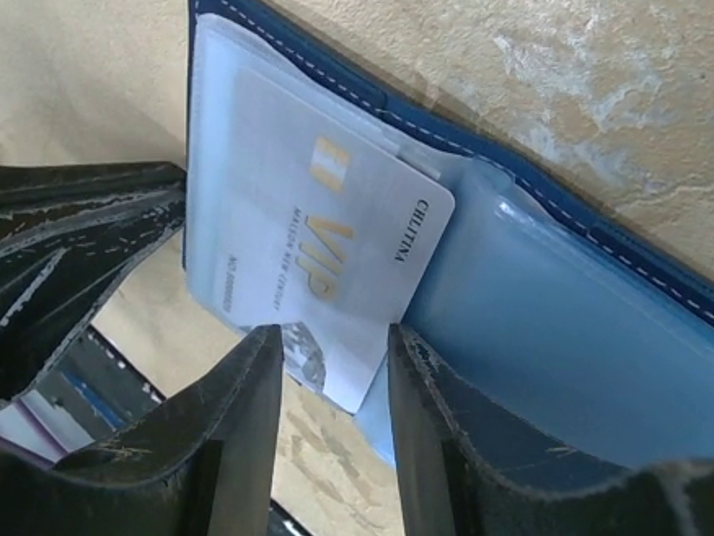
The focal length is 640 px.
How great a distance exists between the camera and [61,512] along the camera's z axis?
0.134ft

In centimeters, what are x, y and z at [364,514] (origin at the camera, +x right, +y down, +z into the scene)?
(0.2, 8.6, 22.4)

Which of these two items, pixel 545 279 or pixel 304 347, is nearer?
pixel 545 279

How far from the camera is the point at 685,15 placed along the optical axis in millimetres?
88

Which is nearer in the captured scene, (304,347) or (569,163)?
(569,163)

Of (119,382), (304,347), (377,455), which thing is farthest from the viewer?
(119,382)

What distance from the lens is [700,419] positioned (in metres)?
0.109

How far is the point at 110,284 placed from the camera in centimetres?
17.9

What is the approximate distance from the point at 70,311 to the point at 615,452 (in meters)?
0.143

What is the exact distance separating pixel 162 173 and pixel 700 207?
0.130 m

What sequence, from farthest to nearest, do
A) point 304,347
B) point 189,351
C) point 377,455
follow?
point 189,351, point 377,455, point 304,347

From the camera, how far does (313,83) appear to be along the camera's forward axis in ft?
0.416

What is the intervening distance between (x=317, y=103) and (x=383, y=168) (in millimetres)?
19

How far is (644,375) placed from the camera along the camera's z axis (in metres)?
0.111

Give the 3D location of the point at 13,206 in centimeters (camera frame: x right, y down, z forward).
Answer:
(-8.3, -1.5, 15.2)

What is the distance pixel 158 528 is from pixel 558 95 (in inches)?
3.47

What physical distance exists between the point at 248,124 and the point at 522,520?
0.111 meters

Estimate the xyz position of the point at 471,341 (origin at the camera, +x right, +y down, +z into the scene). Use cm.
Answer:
(2.4, 1.5, 13.3)

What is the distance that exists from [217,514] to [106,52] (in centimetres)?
15.2

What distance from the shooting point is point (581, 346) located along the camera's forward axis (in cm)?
11.7

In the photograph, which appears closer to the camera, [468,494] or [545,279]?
[468,494]

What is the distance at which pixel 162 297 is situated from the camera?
240 mm

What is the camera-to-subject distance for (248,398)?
0.099 m
